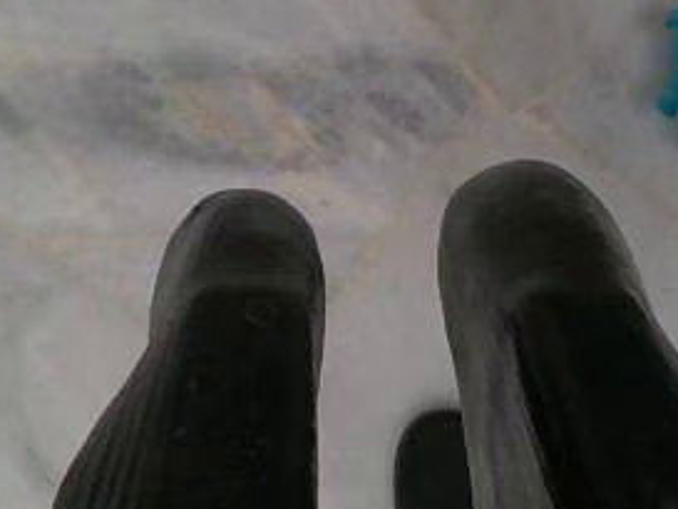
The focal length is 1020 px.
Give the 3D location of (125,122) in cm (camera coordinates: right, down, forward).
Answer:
(-14.1, -8.7, 66.6)

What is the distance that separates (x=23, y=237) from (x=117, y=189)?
2.79 inches

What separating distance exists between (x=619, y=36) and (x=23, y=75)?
1.295 feet

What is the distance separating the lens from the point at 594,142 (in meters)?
0.649

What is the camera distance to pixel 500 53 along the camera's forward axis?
0.653 meters

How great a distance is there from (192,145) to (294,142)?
0.067m

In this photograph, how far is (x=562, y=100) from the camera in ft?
2.133

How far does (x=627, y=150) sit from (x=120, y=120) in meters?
0.330

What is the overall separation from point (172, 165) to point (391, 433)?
224 mm

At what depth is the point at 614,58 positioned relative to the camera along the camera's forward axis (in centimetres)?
64.9

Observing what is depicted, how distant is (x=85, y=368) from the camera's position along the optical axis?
665 millimetres

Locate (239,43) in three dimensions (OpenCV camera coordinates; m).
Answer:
(-0.065, -0.139, 0.663)

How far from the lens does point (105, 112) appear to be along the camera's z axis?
26.26 inches

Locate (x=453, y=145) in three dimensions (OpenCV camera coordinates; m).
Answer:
(0.074, -0.070, 0.654)

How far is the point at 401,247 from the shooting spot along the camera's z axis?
0.655m

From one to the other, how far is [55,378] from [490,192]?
23.94 inches

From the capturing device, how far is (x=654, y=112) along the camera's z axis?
64.7 cm

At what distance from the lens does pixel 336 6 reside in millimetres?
659
